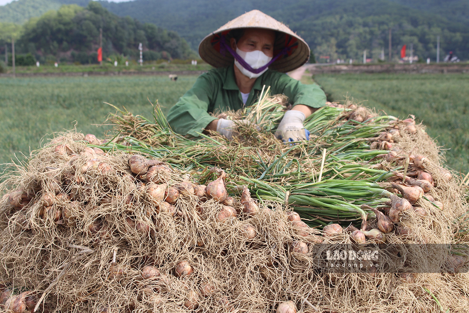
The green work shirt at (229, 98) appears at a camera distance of 1.53 meters.
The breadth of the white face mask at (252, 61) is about 0.13 meters.
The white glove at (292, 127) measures 0.10 meters across.
